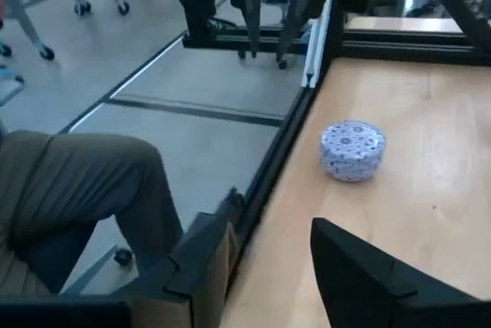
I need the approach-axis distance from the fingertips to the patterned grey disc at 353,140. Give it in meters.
0.204 m.

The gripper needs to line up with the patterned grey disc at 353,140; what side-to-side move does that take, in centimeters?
9.5 cm right.

